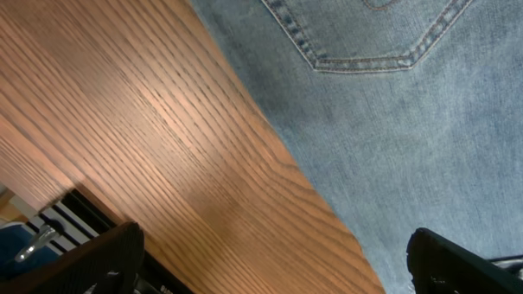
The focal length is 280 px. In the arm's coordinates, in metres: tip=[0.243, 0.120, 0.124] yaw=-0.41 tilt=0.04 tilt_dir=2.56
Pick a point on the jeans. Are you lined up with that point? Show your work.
Jeans: at (394, 72)
Where the gripper would land: (284, 107)
Error right in the image ~ 0.078 m
Error up in the image ~ 0.028 m
Image right, in the arm's axes = (cos(yaw), sin(yaw)) = (cos(-0.41), sin(-0.41)) = (0.917, -0.399)
Image up, in the arm's axes = (-sin(yaw), cos(yaw)) = (0.399, 0.917)
Move = error right * image right + error up * image up = 0.078 * (0.917, -0.399) + 0.028 * (0.399, 0.917) = (0.083, -0.005) m
Target = tip + move = (0.243, 0.120) + (0.083, -0.005) = (0.326, 0.115) m
Length of the move = sqrt(0.083**2 + (-0.005)**2) = 0.083 m
Lined up (within 0.02 m)? 0.083 >= 0.02, so no
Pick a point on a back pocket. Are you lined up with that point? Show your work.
Back pocket: at (364, 27)
Where the gripper would land: (284, 107)
Error right in the image ~ 0.053 m
Error up in the image ~ 0.058 m
Image right, in the arm's axes = (cos(yaw), sin(yaw)) = (cos(-0.41), sin(-0.41)) = (0.917, -0.399)
Image up, in the arm's axes = (-sin(yaw), cos(yaw)) = (0.399, 0.917)
Move = error right * image right + error up * image up = 0.053 * (0.917, -0.399) + 0.058 * (0.399, 0.917) = (0.072, 0.032) m
Target = tip + move = (0.243, 0.120) + (0.072, 0.032) = (0.315, 0.152) m
Length of the move = sqrt(0.072**2 + 0.032**2) = 0.079 m
Lined up (within 0.02 m)? 0.079 >= 0.02, so no
